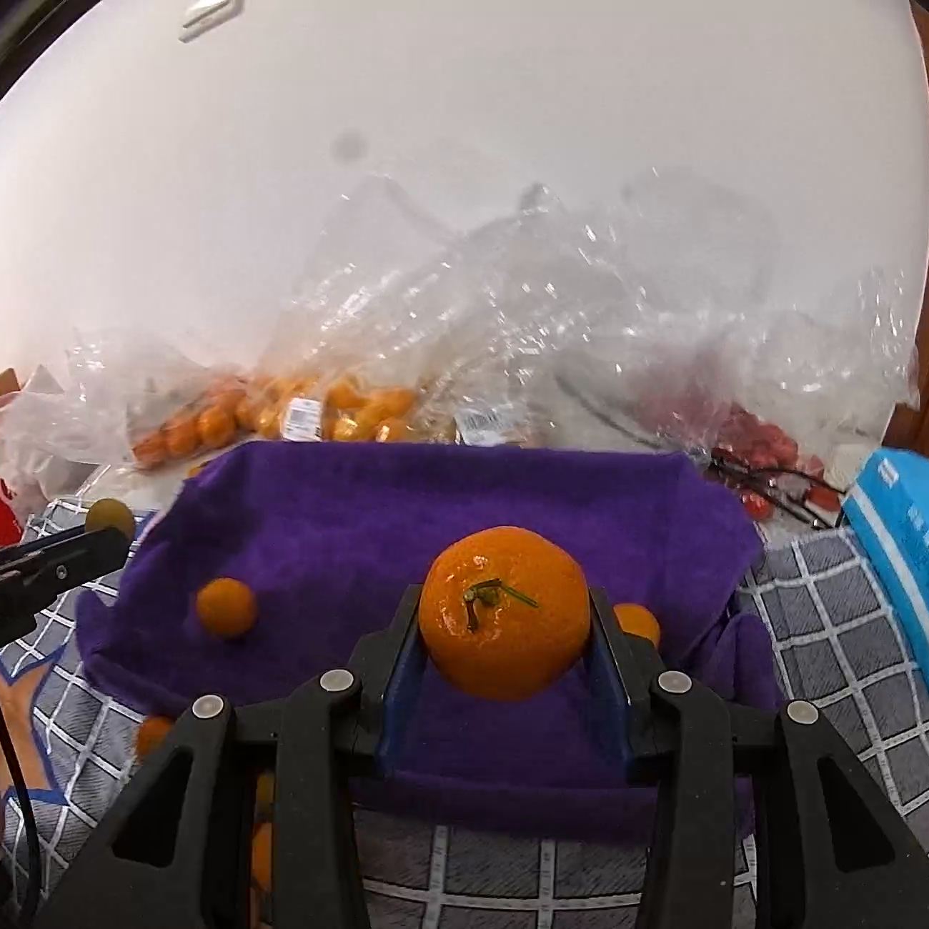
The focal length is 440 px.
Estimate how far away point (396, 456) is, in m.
0.28
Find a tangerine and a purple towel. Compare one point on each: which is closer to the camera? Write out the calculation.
Tangerine: at (503, 607), depth ≈ 9.2 cm
Purple towel: at (328, 530), depth ≈ 26.8 cm
Comparison: 9.2 < 26.8
Answer: tangerine
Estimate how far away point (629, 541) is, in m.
0.25
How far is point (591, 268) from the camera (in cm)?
23.8
